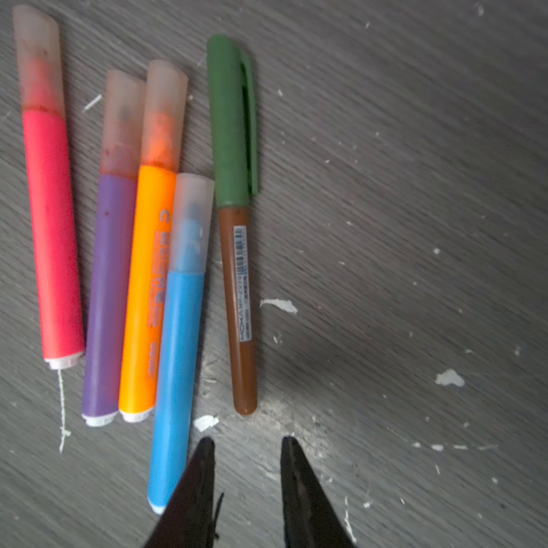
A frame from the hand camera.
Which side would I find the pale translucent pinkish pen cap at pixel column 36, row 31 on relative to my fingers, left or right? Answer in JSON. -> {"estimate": "left"}
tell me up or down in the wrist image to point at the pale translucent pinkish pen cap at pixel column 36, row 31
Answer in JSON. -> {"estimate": "up"}
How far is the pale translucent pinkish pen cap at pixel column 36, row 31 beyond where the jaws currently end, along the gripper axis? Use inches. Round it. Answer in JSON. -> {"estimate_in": 3}
